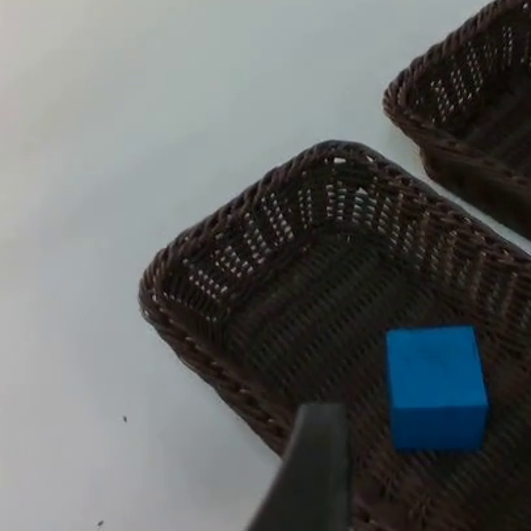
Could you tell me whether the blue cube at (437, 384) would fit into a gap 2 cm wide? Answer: no
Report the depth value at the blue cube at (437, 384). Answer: 42.8 cm
